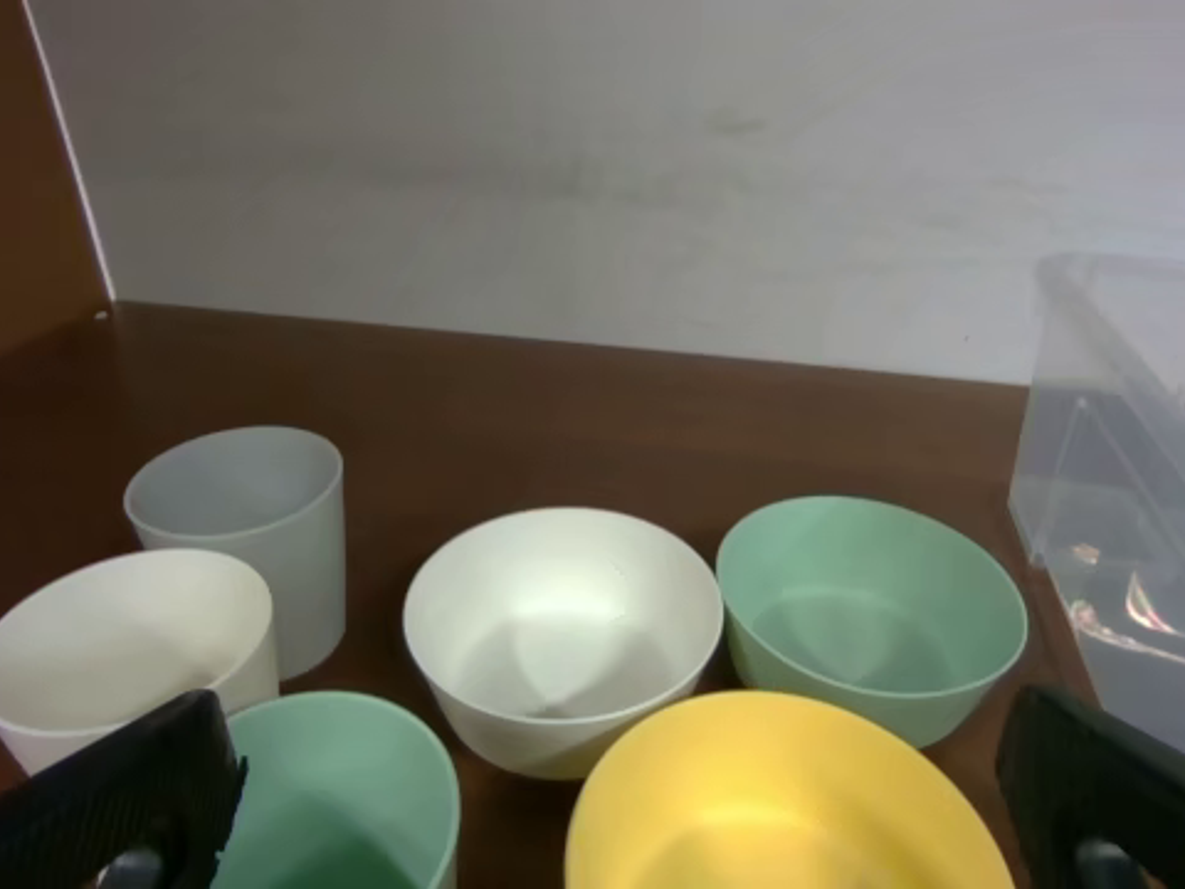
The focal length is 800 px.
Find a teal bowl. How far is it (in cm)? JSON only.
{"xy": [880, 626], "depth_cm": 36.1}
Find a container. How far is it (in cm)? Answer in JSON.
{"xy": [561, 603], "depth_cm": 35.6}
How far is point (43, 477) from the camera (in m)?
0.446
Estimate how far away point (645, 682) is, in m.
0.322
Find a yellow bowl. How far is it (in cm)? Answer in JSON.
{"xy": [754, 791], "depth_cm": 26.6}
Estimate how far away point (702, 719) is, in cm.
25.7
